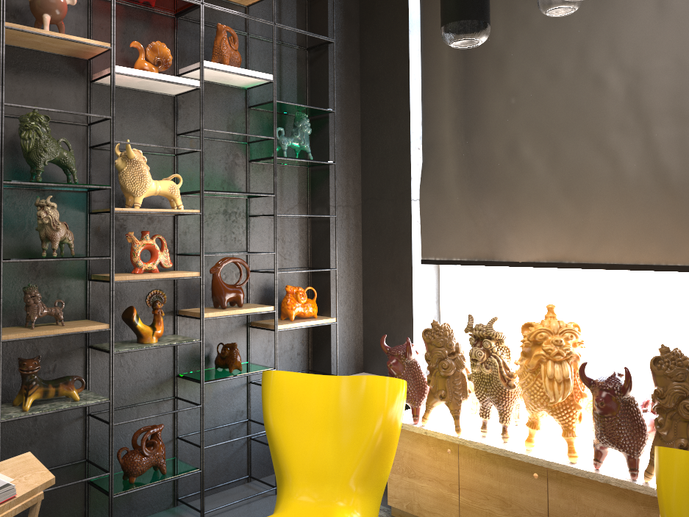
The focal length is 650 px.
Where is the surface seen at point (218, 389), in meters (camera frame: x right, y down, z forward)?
(-0.74, 0.76, 3.86)

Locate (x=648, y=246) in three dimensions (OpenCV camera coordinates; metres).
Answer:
(1.44, -0.06, 3.11)

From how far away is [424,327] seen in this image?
4216mm

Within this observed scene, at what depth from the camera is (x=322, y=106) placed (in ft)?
13.9

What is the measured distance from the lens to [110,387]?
10.2 ft

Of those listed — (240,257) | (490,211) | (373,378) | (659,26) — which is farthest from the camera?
(240,257)

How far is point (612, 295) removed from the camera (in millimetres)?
3524

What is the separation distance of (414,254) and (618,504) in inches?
74.5

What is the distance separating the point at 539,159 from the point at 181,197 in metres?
1.98

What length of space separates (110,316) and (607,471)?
2266mm

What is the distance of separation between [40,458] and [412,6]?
3.32 meters

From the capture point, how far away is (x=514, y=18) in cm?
353

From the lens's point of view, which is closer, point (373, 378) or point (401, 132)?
point (373, 378)

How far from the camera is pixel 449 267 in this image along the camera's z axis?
14.1 feet

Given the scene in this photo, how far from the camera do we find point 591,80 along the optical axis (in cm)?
326

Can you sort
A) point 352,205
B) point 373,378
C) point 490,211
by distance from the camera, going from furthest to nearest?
point 352,205 → point 490,211 → point 373,378

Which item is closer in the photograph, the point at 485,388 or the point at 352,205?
the point at 485,388

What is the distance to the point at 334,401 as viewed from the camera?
2.85m

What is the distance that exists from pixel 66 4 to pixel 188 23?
2.67 ft

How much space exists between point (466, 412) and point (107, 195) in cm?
221

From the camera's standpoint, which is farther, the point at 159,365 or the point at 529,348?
the point at 159,365

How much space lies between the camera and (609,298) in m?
3.53

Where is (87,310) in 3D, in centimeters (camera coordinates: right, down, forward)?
(-129, 26, 327)
